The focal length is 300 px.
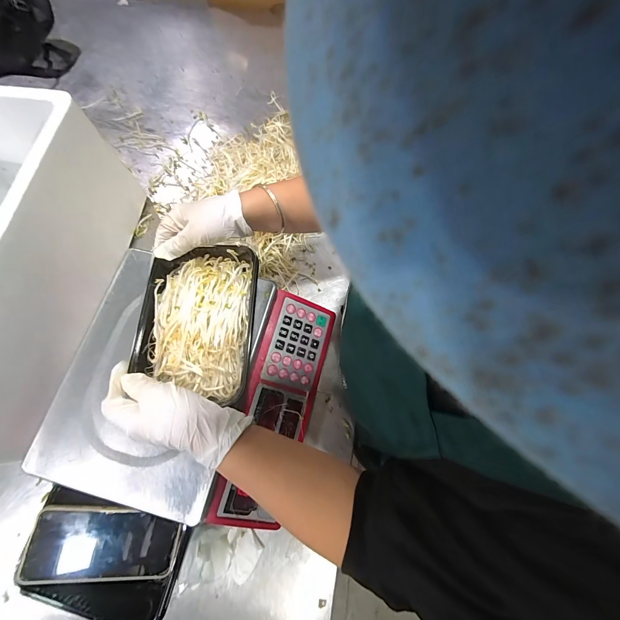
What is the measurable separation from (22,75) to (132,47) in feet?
0.856

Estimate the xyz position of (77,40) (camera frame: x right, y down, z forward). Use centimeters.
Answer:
(-58.1, -67.3, 76.2)

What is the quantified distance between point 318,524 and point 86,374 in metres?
0.323

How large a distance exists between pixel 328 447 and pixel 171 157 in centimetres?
61.9

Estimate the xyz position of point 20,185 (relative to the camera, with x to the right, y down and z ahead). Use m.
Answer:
(-0.347, -0.149, 0.365)

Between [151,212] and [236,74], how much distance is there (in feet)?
1.321

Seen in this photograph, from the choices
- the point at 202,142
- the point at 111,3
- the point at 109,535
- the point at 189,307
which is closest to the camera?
the point at 189,307

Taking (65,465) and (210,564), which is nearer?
(65,465)

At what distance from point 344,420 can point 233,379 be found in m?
0.210

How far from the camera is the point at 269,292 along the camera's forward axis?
0.405m

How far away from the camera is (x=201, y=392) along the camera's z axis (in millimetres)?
310

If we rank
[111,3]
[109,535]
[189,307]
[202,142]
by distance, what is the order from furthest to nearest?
[111,3] > [202,142] > [109,535] > [189,307]

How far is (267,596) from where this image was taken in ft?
1.284

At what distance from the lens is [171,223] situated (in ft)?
1.107

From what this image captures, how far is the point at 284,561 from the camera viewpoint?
404mm

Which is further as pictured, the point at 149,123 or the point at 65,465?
the point at 149,123

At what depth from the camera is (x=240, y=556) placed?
1.327 ft

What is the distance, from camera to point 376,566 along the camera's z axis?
27.1 cm

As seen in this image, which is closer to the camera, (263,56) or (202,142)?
(202,142)

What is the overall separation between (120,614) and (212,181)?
63.6 centimetres

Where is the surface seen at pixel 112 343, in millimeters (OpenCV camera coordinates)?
(-251, 43, 388)

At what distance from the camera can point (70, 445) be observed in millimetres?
352

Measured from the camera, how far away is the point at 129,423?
26.5 centimetres
